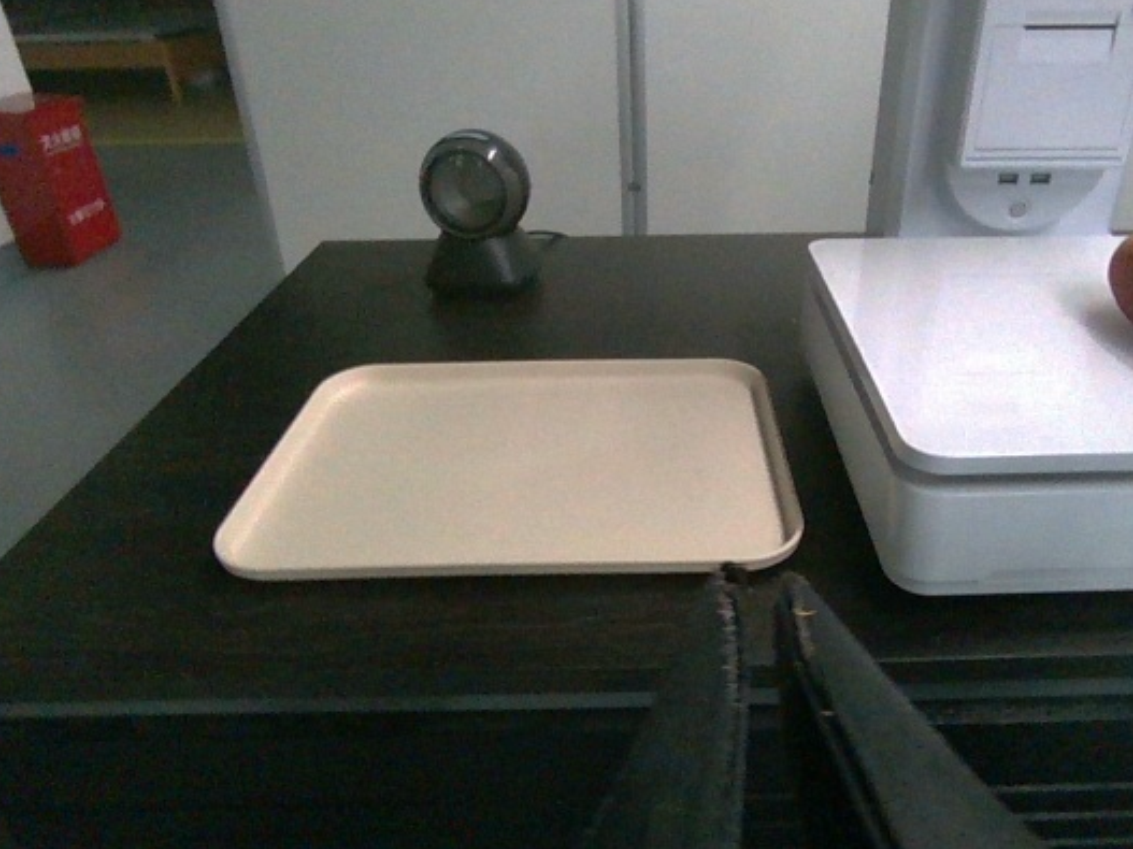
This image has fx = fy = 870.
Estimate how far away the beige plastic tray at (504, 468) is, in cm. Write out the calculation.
True span ≈ 30.3 cm
Edges: (257, 474), (786, 462)
Span in pixels = √((786 - 257)² + (474 - 462)²) = 529 px
Distance from the camera = focal length × true span / span in pixels = 870 × 30.3 / 529 = 49.8 cm
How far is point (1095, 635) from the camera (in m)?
0.387
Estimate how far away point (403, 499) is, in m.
0.483
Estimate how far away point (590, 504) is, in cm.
47.8
